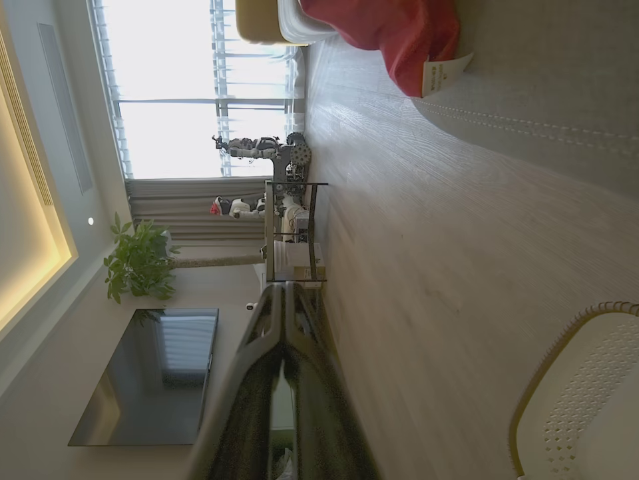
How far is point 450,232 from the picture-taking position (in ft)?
3.085

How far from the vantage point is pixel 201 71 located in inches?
137.44

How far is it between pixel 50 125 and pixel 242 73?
2.061 meters

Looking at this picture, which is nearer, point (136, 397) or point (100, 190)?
point (136, 397)

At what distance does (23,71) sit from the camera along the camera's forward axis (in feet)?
8.735

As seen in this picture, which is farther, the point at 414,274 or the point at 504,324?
the point at 414,274

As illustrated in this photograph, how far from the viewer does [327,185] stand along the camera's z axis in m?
2.526

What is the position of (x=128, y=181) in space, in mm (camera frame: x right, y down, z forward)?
(-2387, -739, 3884)

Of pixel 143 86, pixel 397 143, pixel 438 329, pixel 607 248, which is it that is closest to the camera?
pixel 607 248

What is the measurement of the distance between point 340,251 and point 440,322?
1220 mm

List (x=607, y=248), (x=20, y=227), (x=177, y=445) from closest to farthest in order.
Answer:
(x=607, y=248) → (x=177, y=445) → (x=20, y=227)

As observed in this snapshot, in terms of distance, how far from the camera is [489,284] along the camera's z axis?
78.6 centimetres

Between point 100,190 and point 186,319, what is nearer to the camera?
point 186,319

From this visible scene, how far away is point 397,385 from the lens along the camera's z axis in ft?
4.340

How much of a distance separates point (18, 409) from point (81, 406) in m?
0.464

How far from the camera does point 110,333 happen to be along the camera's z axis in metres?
3.079

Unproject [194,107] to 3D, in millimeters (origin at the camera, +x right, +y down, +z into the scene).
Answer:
(-1441, -1529, 3665)

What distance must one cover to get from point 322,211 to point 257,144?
1153 millimetres

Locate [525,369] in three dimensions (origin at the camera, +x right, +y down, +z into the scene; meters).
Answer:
(0.396, 0.251, 0.682)

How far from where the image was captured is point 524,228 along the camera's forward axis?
68.0cm

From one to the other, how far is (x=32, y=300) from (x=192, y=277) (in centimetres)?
151.5

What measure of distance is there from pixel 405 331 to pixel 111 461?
2340mm

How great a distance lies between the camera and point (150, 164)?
12.804ft
